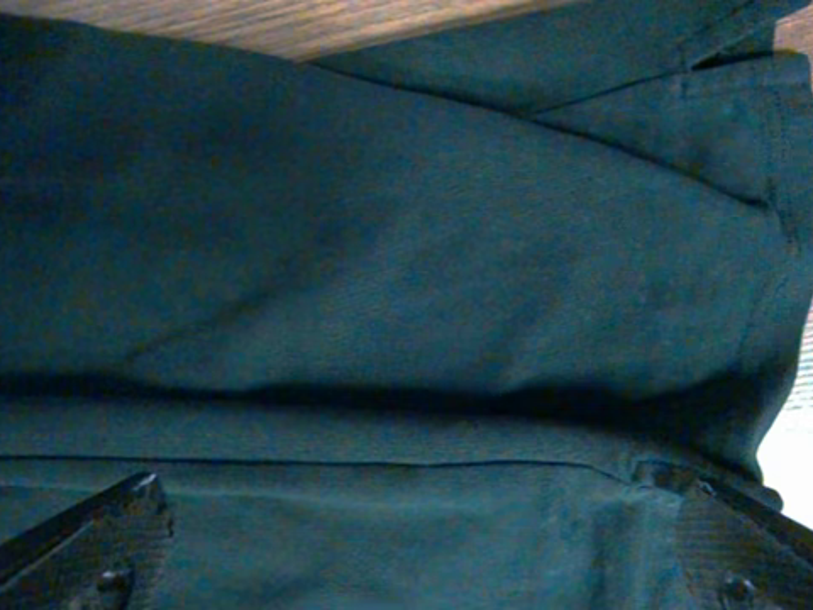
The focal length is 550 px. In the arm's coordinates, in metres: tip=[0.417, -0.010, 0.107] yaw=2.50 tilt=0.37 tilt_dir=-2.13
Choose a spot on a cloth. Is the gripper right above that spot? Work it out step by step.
Cloth: pixel (388, 287)
Where the gripper would land: (434, 376)
Offset right in the image: about -0.017 m
Offset up in the image: about 0.034 m
Image right, in the arm's axes = (cos(yaw), sin(yaw)) = (cos(2.50), sin(2.50)) = (-0.801, 0.598)
Image up, in the arm's axes = (-sin(yaw), cos(yaw)) = (-0.598, -0.801)
Move = offset right * image right + offset up * image up = -0.017 * (-0.801, 0.598) + 0.034 * (-0.598, -0.801) = (-0.007, -0.037) m
Goal = tip + move = (0.417, -0.010) + (-0.007, -0.037) = (0.410, -0.047) m
Distance to move = sqrt((-0.007)^2 + (-0.037)^2) = 0.038 m
Lined up (within 0.02 m)? 0.038 >= 0.02, so no
